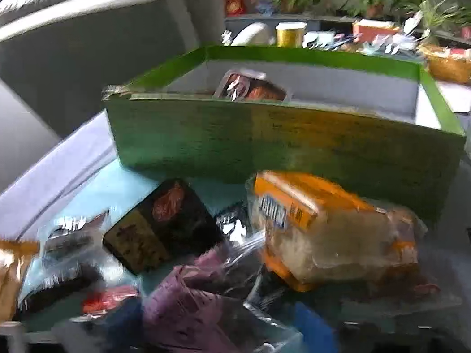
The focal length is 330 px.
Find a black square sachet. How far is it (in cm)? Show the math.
Position in the image: (163, 230)
Edge pixels: (122, 265), (203, 203)
Size in the image = sqrt((203 - 122)**2 + (265 - 203)**2) = 102 px
Actual size ~ 5.7 cm
Depth = focal length * actual size / size in the image = 330 * 5.7 / 102 = 18.4 cm
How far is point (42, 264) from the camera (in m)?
0.20
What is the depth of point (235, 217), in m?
0.20
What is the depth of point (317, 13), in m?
1.98
